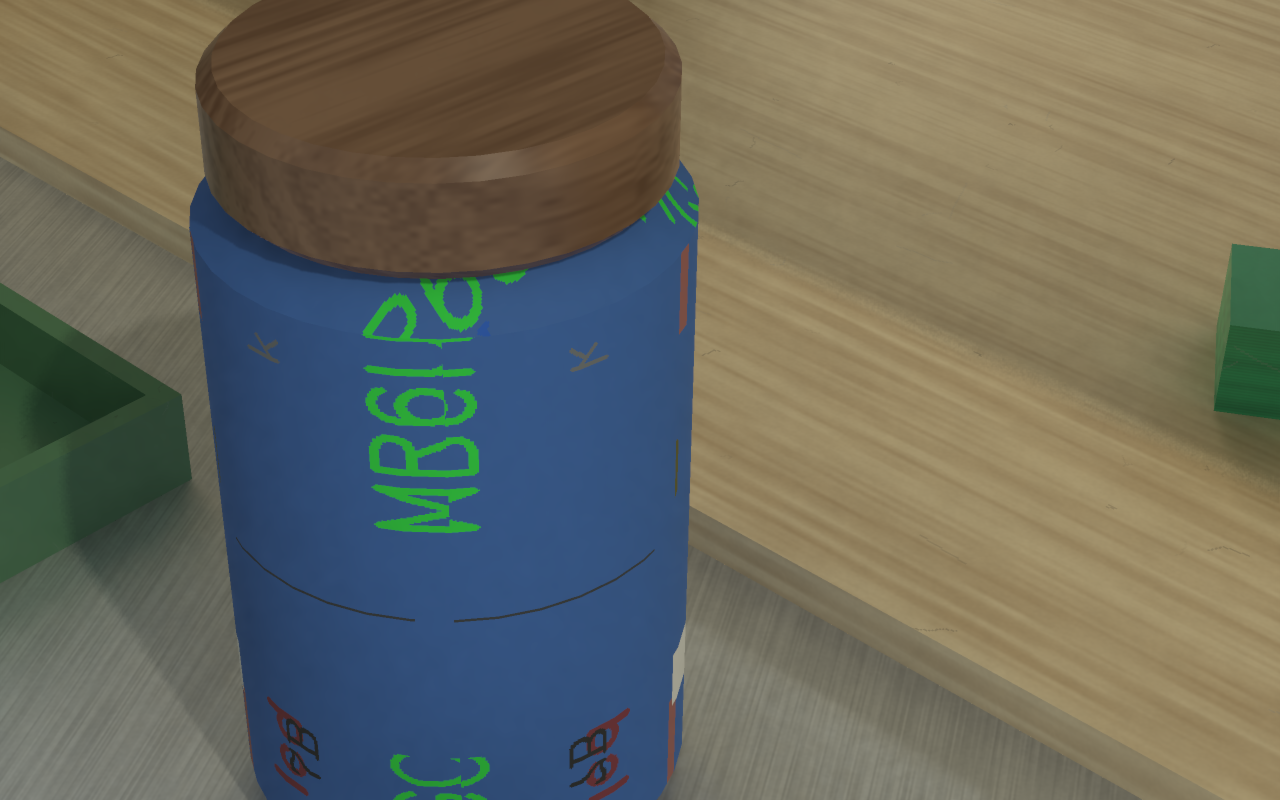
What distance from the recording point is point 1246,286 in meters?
0.383

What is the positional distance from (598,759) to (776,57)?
24.0cm

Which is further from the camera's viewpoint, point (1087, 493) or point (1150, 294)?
point (1150, 294)

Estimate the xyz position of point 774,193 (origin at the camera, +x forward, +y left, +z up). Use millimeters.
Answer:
(443, -27, 41)

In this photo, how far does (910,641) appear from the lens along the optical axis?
1.103ft

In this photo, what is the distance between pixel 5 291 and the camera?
0.392 m

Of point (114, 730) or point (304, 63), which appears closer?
point (304, 63)

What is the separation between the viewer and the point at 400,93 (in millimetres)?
250

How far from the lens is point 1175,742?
1.033ft

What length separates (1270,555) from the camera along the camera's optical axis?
35.0 cm

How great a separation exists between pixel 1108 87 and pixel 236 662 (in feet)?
0.795

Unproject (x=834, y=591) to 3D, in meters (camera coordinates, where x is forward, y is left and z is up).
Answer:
(0.343, -0.030, -0.029)

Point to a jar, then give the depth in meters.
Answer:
(451, 392), 0.250 meters

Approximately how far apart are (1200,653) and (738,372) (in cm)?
9.8

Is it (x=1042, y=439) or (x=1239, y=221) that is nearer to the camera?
(x=1042, y=439)

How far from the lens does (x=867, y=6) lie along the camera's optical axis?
51.6 cm

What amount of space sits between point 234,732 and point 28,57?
0.218 meters

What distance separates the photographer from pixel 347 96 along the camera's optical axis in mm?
250
